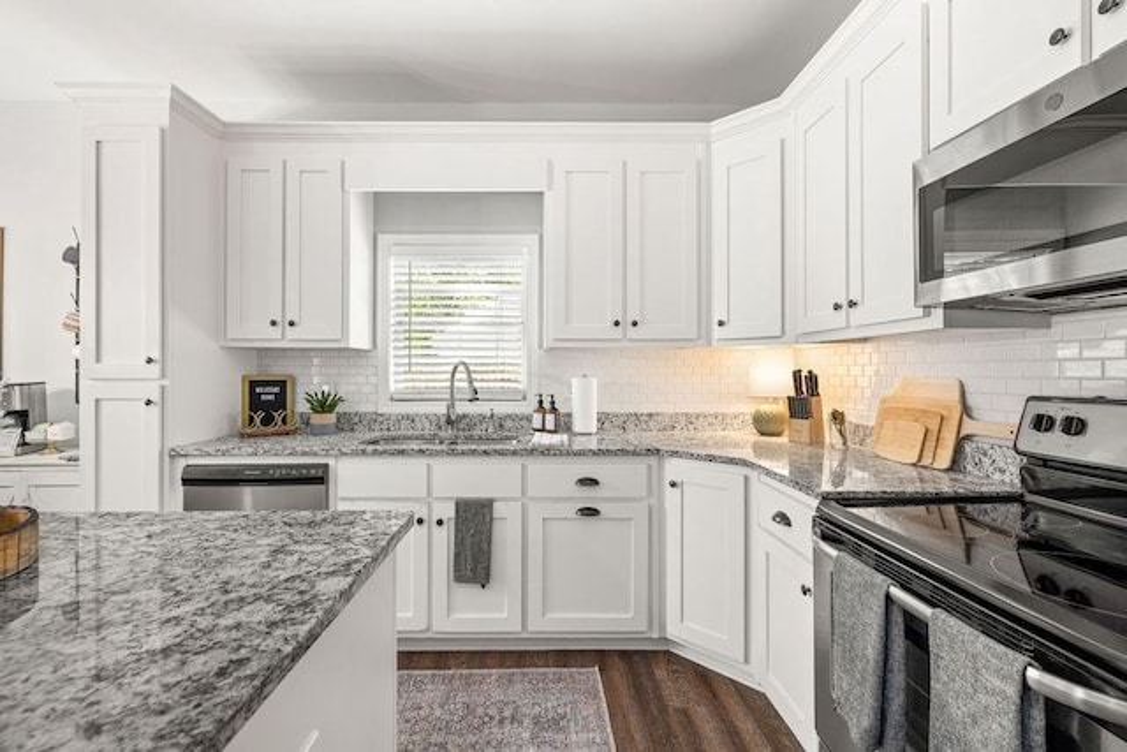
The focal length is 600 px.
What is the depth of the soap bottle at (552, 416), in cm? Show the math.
Opposite edges: (552, 394), (552, 433)
Actual span ≈ 20.7 cm
Span in the image = 433 − 394 = 39 px
Depth = focal length × actual span / span in the image = 600 × 20.7 / 39 = 318.5 cm
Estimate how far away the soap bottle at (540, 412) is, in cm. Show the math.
Opposite edges: (541, 393), (537, 432)
Actual span ≈ 20.2 cm
Span in the image = √((541 − 537)² + (432 − 393)²) = 39 px
Depth = focal length × actual span / span in the image = 600 × 20.2 / 39 = 310.8 cm
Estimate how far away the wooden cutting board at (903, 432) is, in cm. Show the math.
Opposite edges: (875, 429), (938, 440)
Actual span ≈ 23.2 cm
Span in the image = √((938 − 875)² + (440 − 429)²) = 64 px
Depth = focal length × actual span / span in the image = 600 × 23.2 / 64 = 217.5 cm
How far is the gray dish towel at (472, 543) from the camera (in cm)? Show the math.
Opposite edges: (474, 498), (470, 584)
Actual span ≈ 37.7 cm
Span in the image = √((474 − 470)² + (584 − 498)²) = 86 px
Depth = focal length × actual span / span in the image = 600 × 37.7 / 86 = 263.0 cm
